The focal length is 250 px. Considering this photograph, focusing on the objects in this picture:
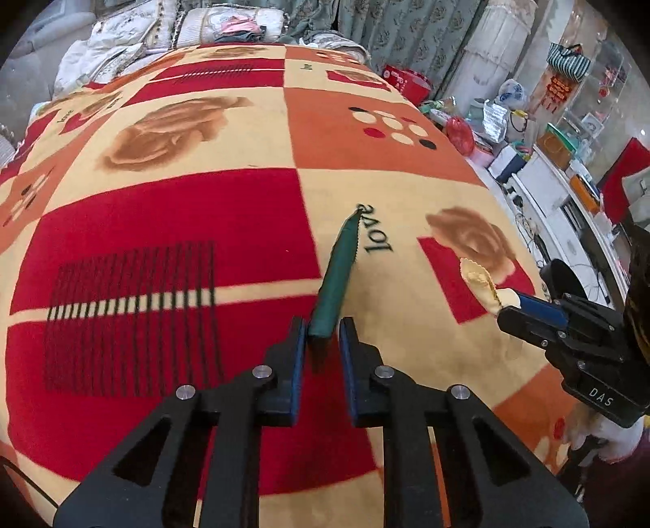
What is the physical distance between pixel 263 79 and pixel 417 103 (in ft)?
6.348

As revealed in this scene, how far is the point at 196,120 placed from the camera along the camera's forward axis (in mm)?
259

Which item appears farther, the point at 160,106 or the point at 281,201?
the point at 160,106

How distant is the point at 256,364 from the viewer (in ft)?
0.451

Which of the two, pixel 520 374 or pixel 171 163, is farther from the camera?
pixel 171 163

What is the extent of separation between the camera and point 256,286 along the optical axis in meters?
0.164

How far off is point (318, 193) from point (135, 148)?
0.762 feet

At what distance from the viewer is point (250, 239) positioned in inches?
7.19

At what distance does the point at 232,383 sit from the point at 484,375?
0.193 metres

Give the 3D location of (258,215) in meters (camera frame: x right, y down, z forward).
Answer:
(-0.052, -0.040, 0.196)

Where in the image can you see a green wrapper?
(339, 268)

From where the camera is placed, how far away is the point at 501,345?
18.0 centimetres

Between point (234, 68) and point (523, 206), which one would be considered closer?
point (234, 68)

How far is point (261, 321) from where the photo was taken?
5.99 inches

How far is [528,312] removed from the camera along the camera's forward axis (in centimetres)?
12.0

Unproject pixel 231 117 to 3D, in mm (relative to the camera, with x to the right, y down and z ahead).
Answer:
(-119, -195, 273)

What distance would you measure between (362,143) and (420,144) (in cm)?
11.6

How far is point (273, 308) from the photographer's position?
0.520ft
